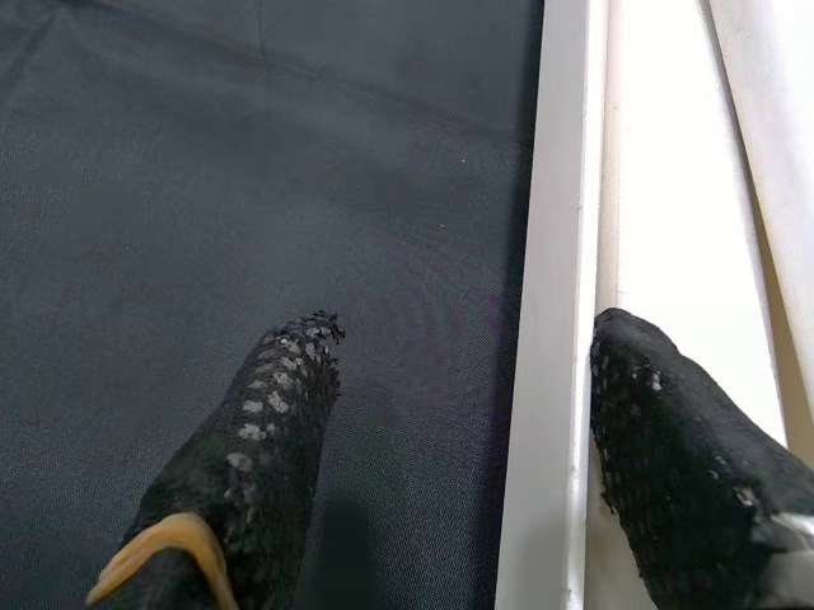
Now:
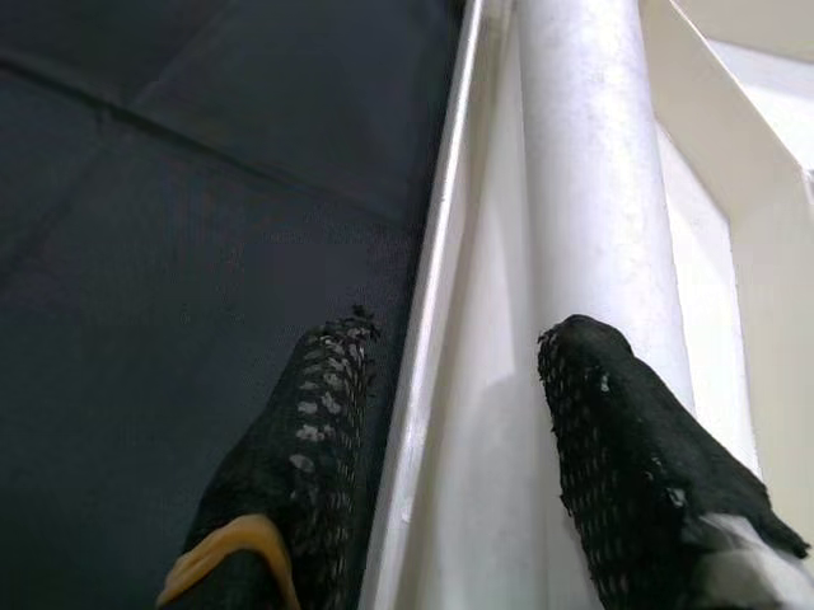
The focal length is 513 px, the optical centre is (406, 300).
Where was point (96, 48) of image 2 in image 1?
out of view
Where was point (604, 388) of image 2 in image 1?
on the gripper
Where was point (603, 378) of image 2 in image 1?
on the gripper
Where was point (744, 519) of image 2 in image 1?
on the gripper
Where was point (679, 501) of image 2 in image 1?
on the gripper
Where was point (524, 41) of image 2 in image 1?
out of view
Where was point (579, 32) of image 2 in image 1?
out of view
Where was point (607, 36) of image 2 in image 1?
out of view
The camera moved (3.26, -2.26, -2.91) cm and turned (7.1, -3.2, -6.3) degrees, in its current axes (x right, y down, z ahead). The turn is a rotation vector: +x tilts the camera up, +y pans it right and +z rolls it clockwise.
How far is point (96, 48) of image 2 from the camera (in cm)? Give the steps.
Match in image 1: out of view, so can't triangulate
Depth ≈ 18.9 cm
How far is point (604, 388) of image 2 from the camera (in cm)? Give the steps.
Match in image 1: it moves with the camera, so can't triangulate
Depth ≈ 7.1 cm
